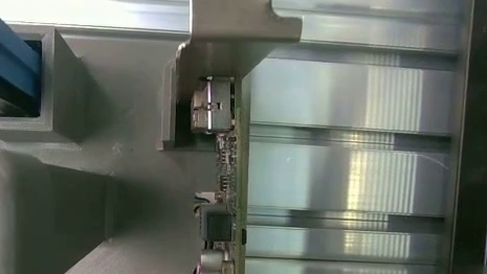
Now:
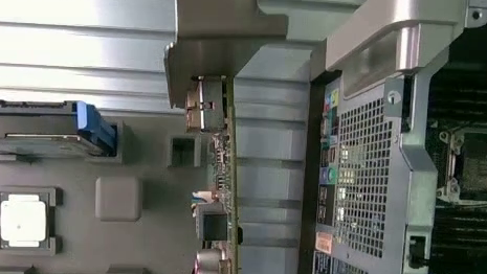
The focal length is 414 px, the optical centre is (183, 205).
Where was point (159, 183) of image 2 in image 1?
[147, 182]
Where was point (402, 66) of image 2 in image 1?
out of view
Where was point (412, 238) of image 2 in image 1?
out of view
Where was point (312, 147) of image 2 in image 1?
[479, 104]
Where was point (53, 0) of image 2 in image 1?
out of view
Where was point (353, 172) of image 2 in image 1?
out of view
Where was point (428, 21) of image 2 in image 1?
out of view
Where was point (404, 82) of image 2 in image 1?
out of view
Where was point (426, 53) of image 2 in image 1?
out of view
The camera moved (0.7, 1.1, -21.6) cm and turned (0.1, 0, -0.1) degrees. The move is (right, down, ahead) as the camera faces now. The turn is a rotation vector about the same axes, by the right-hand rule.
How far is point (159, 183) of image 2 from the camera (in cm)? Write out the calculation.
In image 1: (147, 182)
Lens distortion: small
With the camera's turn undone = (147, 182) rotated by (-0.1, 0, 0.1) degrees = (147, 183)
Disparity in x = 147 - 159 = -12 px
Pixels from centre = 147 - 183 = -36 px
Depth = (focal length × move right - pixels from centre × move ahead) / disparity = (414 × 0.7 - (-36) × (-21.6)) / (-12) = (289.8 - 777.6) / (-12) = -487.8 / (-12) = 40.6 cm
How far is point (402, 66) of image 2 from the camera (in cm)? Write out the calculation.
In image 1: out of view, so can't triangulate
Estimated depth ≈ 25.3 cm
